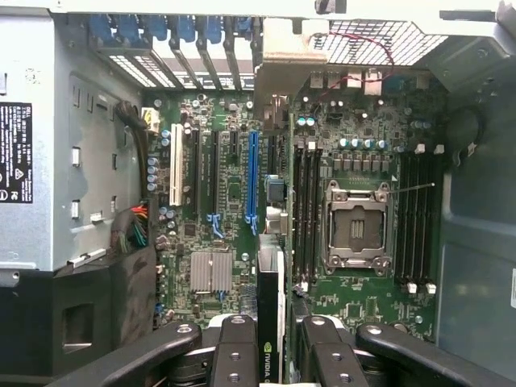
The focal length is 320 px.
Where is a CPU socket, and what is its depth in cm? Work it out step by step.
Location: (353, 230)
Endpoints: (355, 268), (358, 190)
Span in the image = sqrt((358 - 355)**2 + (268 - 190)**2) = 78 px
True span ~ 8.4 cm
Depth = focal length * true span / span in the image = 320 * 8.4 / 78 = 34.5 cm
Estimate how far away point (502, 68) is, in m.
0.231
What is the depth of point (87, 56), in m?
0.237
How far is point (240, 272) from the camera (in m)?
0.350
